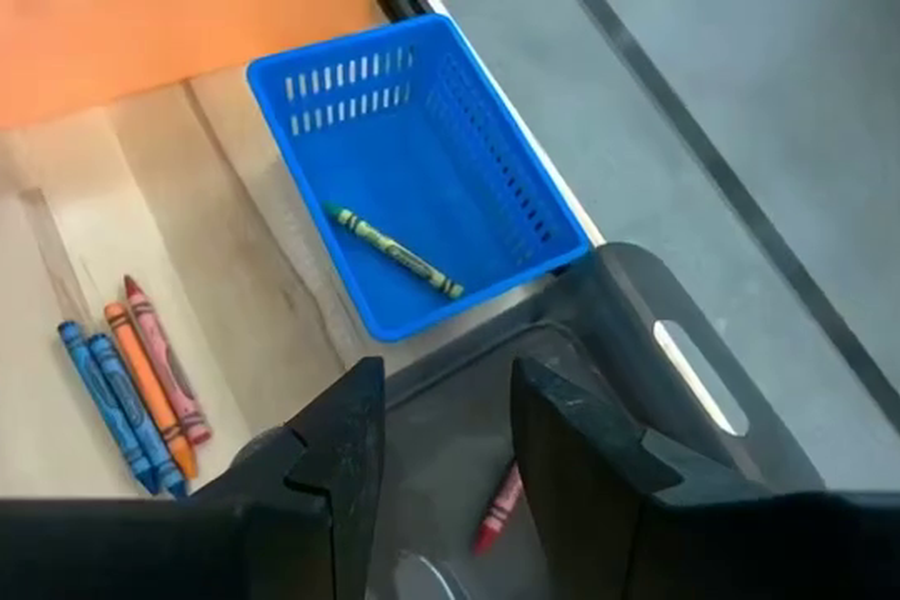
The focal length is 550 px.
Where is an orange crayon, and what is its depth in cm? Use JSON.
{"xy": [117, 315], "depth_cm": 25.8}
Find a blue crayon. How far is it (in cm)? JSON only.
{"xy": [69, 327], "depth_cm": 25.2}
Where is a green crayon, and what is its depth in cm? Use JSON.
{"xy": [342, 215], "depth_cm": 29.1}
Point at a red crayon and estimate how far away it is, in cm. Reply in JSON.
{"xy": [505, 499], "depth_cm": 25.8}
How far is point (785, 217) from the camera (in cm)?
142.7
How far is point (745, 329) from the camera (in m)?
1.285
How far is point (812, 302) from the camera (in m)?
1.343
